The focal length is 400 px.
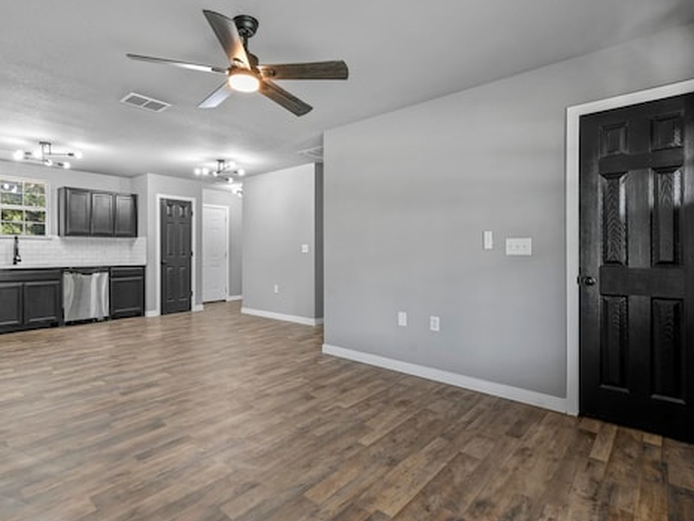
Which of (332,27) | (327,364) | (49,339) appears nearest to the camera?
(332,27)

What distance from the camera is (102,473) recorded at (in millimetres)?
1990

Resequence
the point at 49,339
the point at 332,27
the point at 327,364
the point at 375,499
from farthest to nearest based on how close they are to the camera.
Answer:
the point at 49,339 > the point at 327,364 > the point at 332,27 > the point at 375,499

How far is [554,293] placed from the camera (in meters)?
3.10

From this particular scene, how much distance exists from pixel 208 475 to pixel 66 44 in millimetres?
2858

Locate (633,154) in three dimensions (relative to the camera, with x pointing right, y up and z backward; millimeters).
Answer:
(1839, 694, -2767)

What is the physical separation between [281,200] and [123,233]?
293cm

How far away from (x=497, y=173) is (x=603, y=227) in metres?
0.85

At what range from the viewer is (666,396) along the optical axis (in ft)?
8.83

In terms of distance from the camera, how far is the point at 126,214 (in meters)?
6.82

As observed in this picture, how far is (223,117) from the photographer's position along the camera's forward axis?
13.1 feet

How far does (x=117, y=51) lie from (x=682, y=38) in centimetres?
365

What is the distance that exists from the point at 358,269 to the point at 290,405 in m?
1.74

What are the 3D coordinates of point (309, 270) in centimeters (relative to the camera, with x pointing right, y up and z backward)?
(-62, -16, -626)

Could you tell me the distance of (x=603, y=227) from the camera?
9.44ft

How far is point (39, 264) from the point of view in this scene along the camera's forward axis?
5937 millimetres

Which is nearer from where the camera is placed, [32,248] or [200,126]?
[200,126]

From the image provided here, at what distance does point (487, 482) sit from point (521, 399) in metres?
1.29

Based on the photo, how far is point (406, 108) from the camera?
3.86m

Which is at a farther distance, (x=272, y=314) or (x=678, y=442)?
(x=272, y=314)

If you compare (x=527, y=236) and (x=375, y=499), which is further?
(x=527, y=236)

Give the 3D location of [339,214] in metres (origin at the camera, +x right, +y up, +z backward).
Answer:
(-0.11, 0.52, -4.44)

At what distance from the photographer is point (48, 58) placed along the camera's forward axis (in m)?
2.67
